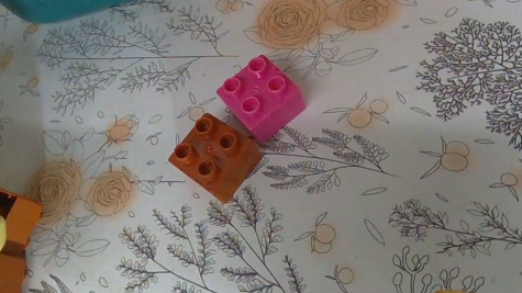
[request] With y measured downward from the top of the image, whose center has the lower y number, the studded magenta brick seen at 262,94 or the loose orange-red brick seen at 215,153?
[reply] the studded magenta brick
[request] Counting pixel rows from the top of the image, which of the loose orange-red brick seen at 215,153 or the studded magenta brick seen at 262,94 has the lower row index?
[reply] the studded magenta brick
